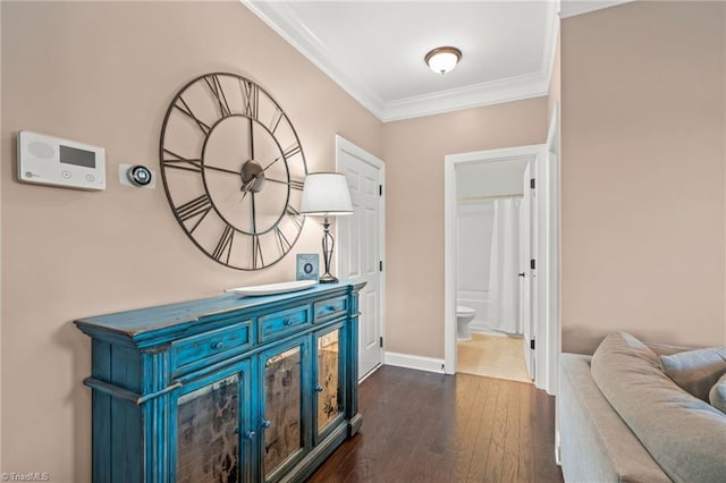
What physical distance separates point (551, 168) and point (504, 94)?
32.8 inches

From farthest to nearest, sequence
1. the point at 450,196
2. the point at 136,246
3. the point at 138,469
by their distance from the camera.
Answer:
the point at 450,196, the point at 136,246, the point at 138,469

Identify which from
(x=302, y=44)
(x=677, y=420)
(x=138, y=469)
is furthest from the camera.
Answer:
(x=302, y=44)

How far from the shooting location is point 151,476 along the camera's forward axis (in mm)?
1063

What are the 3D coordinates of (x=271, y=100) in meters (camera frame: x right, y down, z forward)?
(-0.55, -0.85, 2.07)

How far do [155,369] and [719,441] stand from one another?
4.89ft

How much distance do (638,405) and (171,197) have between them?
1844mm

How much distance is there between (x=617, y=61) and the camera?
5.84 feet

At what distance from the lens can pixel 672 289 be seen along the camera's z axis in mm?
1700

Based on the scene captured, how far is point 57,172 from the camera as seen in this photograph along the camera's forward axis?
111cm

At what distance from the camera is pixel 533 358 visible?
123 inches

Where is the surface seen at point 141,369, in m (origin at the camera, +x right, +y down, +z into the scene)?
(-0.68, 0.39, 1.05)

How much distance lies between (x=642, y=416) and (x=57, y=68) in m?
2.11

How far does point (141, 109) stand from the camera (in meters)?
1.39

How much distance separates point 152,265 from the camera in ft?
4.66

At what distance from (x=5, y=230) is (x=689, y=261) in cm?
276

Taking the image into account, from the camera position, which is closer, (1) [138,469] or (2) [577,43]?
(1) [138,469]

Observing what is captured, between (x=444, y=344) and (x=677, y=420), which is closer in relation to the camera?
(x=677, y=420)

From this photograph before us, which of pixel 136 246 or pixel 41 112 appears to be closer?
pixel 41 112

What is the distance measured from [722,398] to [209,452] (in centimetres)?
176

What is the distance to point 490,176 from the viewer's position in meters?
4.90

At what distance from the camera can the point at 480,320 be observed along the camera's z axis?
4.97 m

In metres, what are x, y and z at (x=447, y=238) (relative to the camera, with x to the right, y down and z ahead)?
(0.82, -0.03, 3.31)
